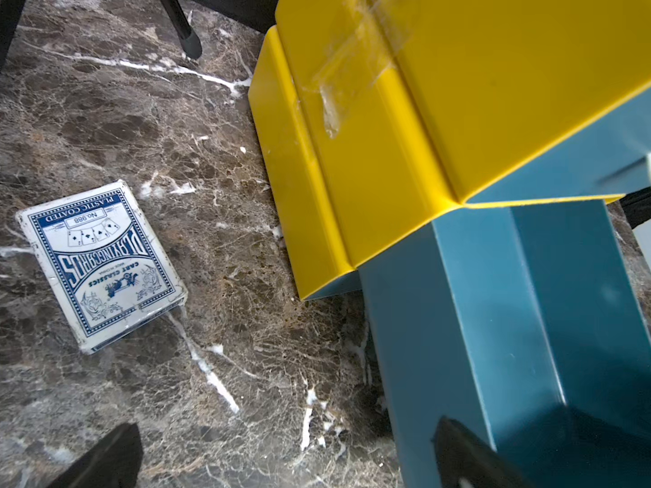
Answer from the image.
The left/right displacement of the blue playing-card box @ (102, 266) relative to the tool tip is 11.4 cm to the left.
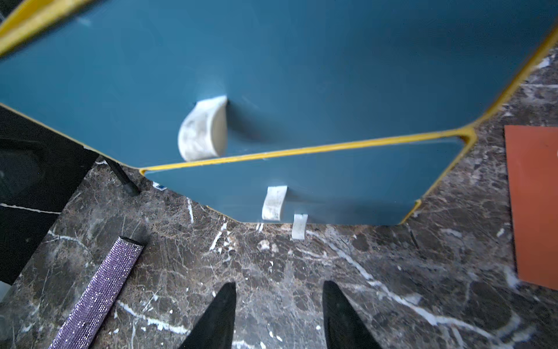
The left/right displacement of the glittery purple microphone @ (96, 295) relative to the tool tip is 24.1 cm to the left.
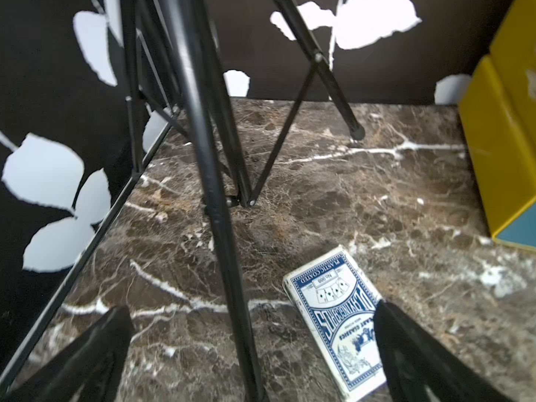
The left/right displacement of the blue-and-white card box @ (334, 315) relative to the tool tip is 6.9 cm to the right.
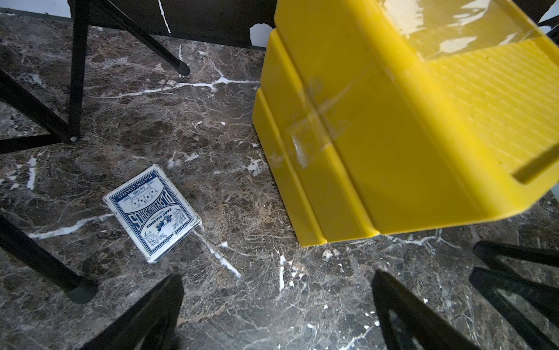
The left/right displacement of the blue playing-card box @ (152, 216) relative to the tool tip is 14.2 cm to the left.
